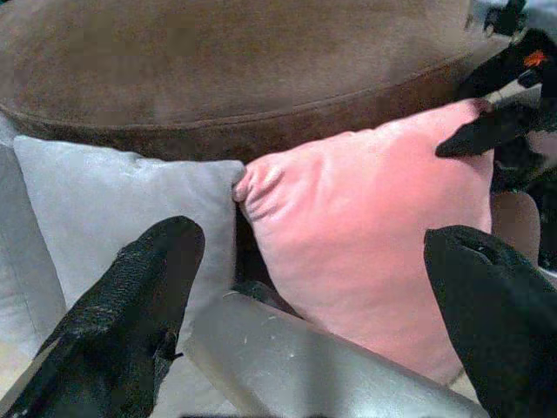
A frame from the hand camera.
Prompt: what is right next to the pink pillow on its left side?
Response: a light grey pillow is next to it.

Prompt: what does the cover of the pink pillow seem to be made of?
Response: it looks like a soft, velvety fabric.

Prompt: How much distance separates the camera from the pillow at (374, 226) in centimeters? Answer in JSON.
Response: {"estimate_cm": 32.9}

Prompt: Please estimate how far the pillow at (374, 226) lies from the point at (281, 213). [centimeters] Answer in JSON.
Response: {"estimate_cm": 8.8}

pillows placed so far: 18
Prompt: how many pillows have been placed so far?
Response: 18 pillows

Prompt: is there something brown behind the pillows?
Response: yes, there is.

